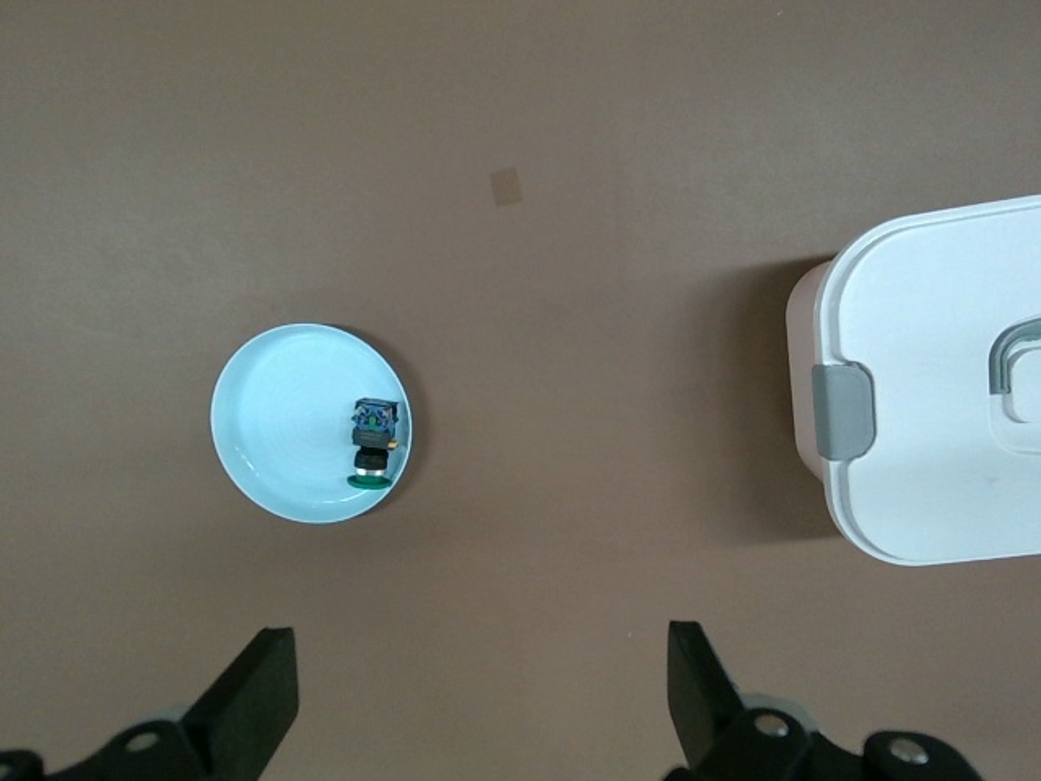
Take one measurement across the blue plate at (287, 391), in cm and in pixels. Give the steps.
Physical size ≈ 18.4 cm
Opposite edges: (311, 324), (311, 523)
Size in the image = 523 - 324 = 199 px
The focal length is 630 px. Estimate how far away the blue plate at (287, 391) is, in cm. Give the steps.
Depth = focal length × physical size / size in the image = 630 × 18.4 / 199 = 58.3 cm
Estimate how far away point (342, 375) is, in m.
0.576
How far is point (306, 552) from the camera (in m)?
0.609
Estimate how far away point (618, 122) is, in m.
0.534
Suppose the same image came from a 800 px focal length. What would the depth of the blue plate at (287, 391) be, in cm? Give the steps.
Depth = focal length × physical size / size in the image = 800 × 18.4 / 199 = 74.0 cm
